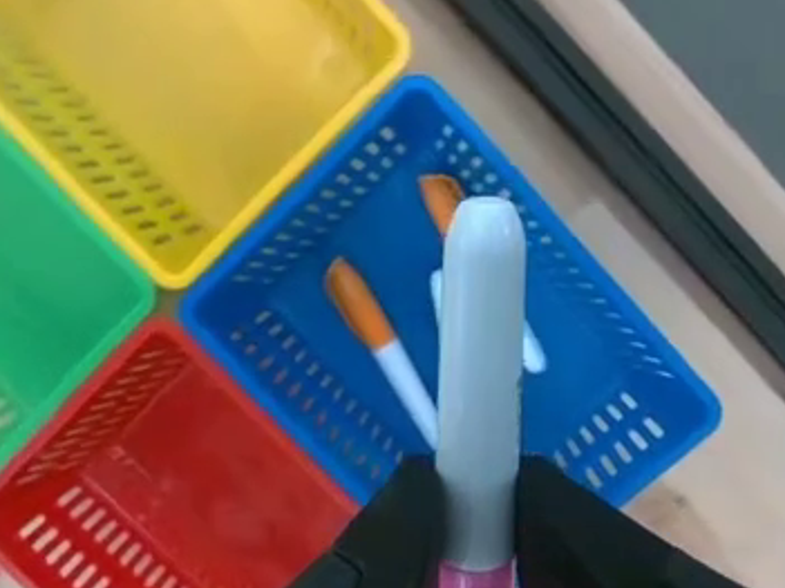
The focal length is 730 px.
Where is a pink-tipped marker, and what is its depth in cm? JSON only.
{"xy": [484, 249], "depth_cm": 9.1}
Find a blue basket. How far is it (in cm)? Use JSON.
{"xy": [618, 405], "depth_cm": 28.5}
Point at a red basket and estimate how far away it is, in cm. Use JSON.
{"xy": [162, 510], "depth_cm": 31.6}
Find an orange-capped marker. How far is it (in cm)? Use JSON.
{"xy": [345, 287], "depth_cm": 28.2}
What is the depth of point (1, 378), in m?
0.306
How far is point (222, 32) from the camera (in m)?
0.276
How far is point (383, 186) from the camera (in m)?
0.282
